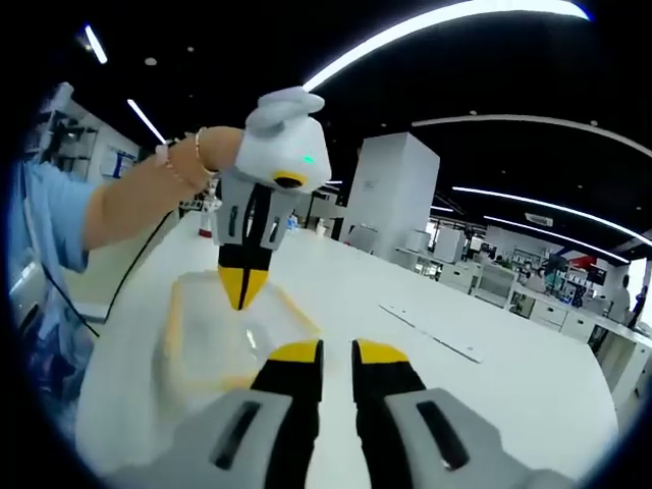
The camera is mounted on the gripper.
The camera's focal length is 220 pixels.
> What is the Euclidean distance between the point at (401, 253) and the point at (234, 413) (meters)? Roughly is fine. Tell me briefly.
Close to 3.30 m.
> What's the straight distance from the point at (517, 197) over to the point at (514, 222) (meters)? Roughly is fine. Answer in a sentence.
They're about 1.49 m apart.
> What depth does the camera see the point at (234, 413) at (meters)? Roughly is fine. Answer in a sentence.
I'd say 0.04 m.
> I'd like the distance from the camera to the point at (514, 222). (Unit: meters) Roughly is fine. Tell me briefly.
Roughly 4.33 m from the viewpoint.
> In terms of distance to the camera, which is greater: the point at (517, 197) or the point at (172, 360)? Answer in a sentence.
The point at (517, 197) is further.
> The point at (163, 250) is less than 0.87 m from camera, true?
yes
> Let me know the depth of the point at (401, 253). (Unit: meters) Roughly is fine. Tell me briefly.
Looks like 3.19 m.
